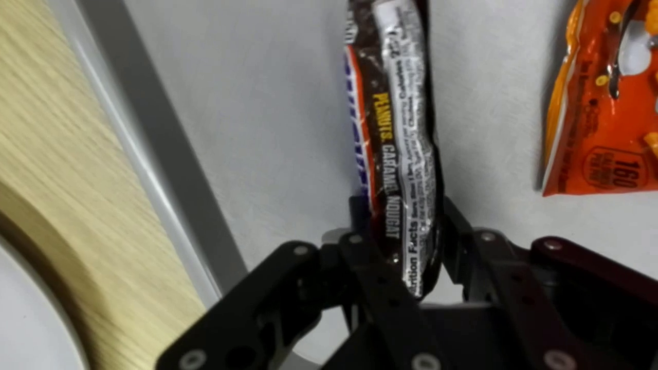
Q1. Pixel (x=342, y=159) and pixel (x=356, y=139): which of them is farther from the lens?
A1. pixel (x=342, y=159)

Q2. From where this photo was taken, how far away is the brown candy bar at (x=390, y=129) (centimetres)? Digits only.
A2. 13.3

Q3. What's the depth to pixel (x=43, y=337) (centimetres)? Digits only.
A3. 20.6

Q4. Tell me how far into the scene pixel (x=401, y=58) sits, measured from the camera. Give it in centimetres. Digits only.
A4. 12.4

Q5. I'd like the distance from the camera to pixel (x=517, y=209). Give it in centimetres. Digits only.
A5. 17.0

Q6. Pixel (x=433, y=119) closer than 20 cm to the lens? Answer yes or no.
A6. yes

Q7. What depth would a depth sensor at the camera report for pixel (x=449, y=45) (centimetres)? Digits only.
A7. 15.0

